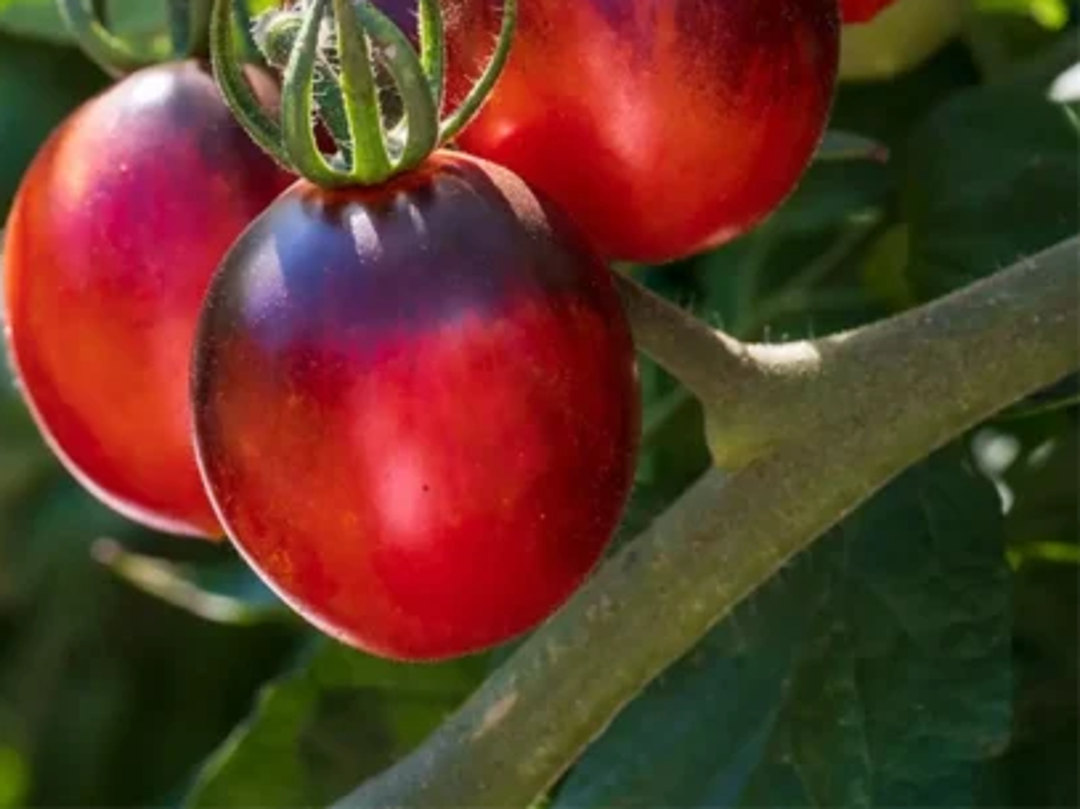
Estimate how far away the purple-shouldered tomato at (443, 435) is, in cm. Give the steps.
Endpoints: (436, 153), (433, 659)
Physical span ≈ 4.7 cm
Span in pixels = √((436 − 433)² + (659 − 153)²) = 506 px
Focal length ≈ 6120 px
Depth = focal length × physical span / span in pixels = 6120 × 4.7 / 506 = 56.8 cm
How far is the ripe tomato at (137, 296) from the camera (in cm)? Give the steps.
Endpoints: (193, 60), (107, 505)
Physical span ≈ 4.5 cm
Span in pixels = √((193 − 107)² + (505 − 60)²) = 453 px
Depth = focal length × physical span / span in pixels = 6120 × 4.5 / 453 = 60.8 cm
